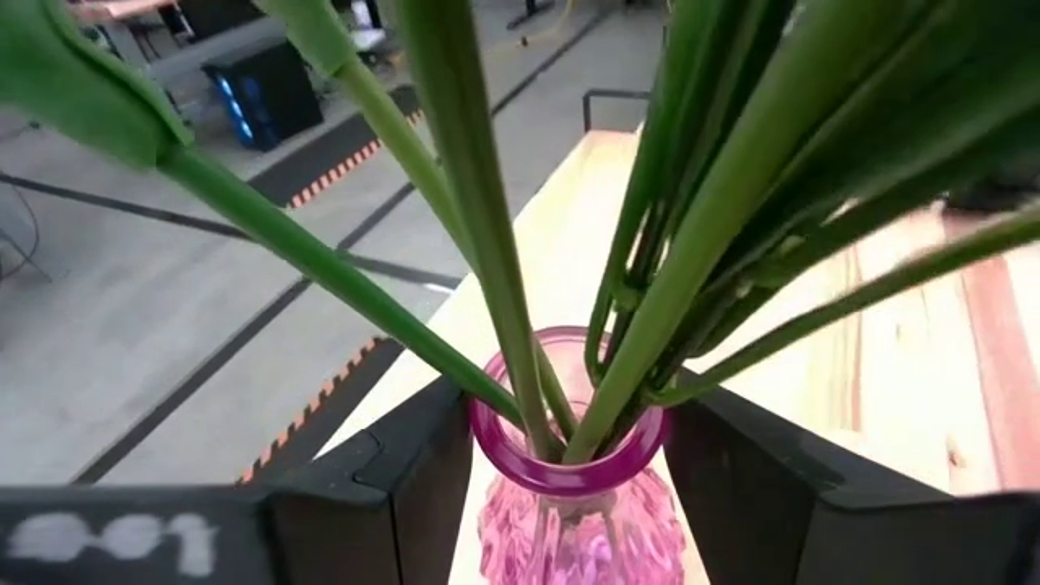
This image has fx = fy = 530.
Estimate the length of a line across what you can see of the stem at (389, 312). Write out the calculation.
Real size ~ 6.2 cm
Edge pixels: (171, 154), (516, 403)
Size in pixels = sqrt((516 - 171)**2 + (403 - 154)**2) = 425 px
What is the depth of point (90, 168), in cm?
317.7
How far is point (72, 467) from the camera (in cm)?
152.6
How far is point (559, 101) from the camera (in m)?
2.971
